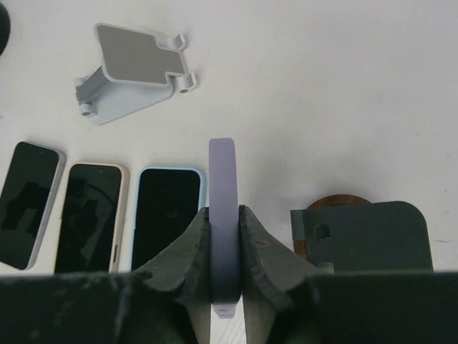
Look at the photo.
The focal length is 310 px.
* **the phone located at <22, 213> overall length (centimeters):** 14.5
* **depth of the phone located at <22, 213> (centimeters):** 36.6
